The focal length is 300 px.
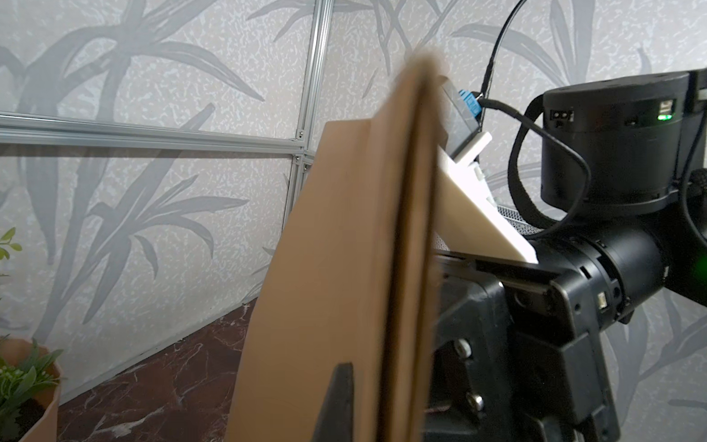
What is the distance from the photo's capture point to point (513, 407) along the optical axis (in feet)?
0.417

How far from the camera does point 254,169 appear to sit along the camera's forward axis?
73.2cm

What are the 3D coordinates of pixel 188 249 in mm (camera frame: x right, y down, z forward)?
(-346, 55, 639)

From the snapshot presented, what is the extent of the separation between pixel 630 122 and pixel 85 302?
685mm

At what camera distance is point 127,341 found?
0.575 meters

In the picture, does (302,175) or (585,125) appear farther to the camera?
(302,175)

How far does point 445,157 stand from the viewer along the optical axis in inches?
5.12

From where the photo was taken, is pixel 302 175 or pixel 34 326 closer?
pixel 34 326

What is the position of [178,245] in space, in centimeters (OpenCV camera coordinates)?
(-35.4, 4.5, 61.8)

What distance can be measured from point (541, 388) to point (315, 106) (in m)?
0.796

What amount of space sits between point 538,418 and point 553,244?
7.8 cm

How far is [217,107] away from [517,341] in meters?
0.637

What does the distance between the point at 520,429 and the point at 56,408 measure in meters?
0.389

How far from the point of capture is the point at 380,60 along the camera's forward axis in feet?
2.361

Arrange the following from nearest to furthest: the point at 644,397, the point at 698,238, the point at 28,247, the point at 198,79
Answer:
1. the point at 698,238
2. the point at 28,247
3. the point at 198,79
4. the point at 644,397

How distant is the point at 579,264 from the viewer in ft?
0.485

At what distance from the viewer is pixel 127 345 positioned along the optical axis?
579mm

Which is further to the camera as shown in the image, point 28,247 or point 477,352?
point 28,247

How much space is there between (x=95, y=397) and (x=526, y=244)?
648 millimetres

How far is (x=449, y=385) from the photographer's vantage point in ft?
0.445

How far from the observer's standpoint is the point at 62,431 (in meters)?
0.436

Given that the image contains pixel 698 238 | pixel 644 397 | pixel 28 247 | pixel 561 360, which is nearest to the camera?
pixel 561 360

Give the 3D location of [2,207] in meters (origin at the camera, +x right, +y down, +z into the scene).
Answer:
(-0.439, -0.017, 0.380)
